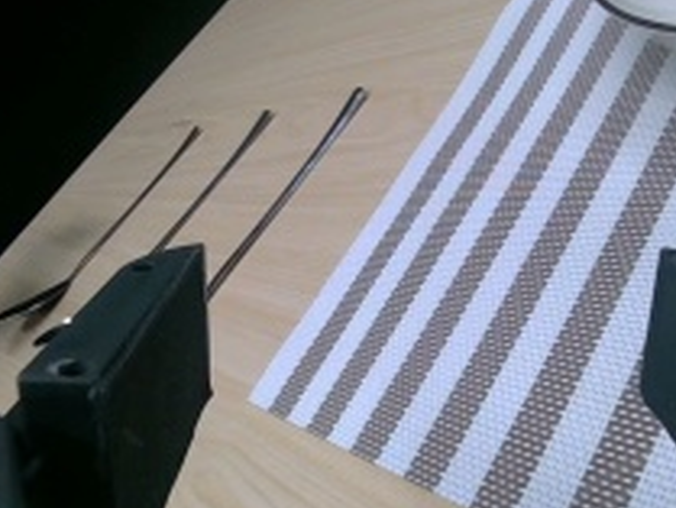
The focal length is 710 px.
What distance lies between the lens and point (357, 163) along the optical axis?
0.308m

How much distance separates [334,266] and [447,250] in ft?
0.175

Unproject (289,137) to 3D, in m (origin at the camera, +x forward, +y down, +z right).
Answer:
(0.380, -0.063, -0.026)

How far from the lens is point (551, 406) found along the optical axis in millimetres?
164

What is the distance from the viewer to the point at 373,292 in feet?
0.781

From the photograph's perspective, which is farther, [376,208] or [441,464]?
[376,208]

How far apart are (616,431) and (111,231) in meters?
0.396

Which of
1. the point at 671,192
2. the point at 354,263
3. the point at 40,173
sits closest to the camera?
the point at 671,192

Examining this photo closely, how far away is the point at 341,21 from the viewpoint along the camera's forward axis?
17.91 inches

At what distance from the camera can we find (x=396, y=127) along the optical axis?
307 millimetres

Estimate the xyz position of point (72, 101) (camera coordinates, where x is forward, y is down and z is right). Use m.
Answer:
(1.263, -0.273, -0.472)

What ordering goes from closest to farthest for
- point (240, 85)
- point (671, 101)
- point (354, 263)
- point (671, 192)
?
1. point (671, 192)
2. point (671, 101)
3. point (354, 263)
4. point (240, 85)

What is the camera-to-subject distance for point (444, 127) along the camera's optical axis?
0.914ft

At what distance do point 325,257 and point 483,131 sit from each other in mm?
77

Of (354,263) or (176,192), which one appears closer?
(354,263)

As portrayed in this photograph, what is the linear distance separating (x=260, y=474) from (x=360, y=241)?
9.2 cm

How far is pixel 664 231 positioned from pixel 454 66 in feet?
0.517

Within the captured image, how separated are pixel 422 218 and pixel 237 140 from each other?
21.1 centimetres

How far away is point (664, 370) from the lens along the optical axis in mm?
96

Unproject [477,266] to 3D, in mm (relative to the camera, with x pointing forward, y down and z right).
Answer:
(212, 4, 42)

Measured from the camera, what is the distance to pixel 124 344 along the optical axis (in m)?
0.074

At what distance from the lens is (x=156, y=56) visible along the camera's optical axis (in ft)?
4.407

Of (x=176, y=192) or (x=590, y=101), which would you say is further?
(x=176, y=192)
